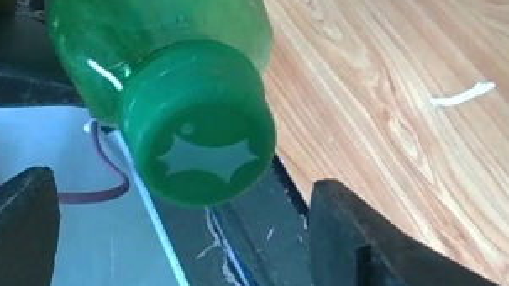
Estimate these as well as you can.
Is the green cap at (x=199, y=127) narrow enough to be grasped by fingers that can open only to 4 cm?
1. No
2. Yes
=> 2
Looking through the camera, how would the green bottle at (x=160, y=26) have to move, left/right, up/down and forward/back, to end up at the green cap at (x=199, y=127)?
1. right by 0.9 cm, then down by 2.1 cm, then back by 2.0 cm
2. right by 0.9 cm, then up by 2.1 cm, then back by 2.0 cm
=> 1
